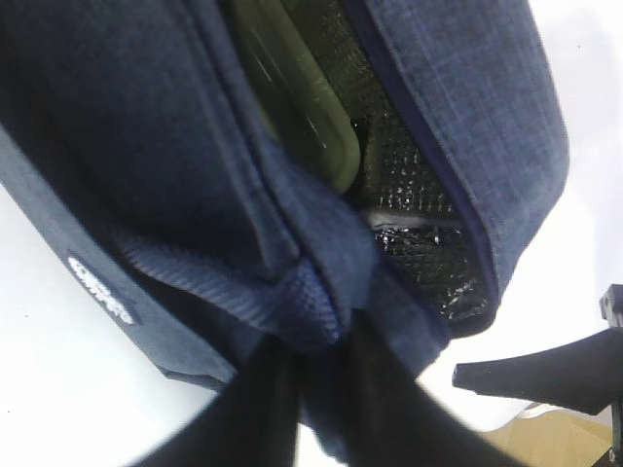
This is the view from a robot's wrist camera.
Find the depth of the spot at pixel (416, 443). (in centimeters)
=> Estimated at 6.6 centimeters.
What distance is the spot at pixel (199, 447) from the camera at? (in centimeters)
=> Estimated at 6.5 centimeters.
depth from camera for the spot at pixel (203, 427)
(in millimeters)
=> 70 millimeters.
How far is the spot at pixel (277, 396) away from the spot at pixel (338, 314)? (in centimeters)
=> My estimate is 1.9 centimeters.
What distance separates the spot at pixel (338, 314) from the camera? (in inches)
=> That's 3.6 inches.
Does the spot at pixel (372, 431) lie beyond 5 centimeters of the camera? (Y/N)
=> Y
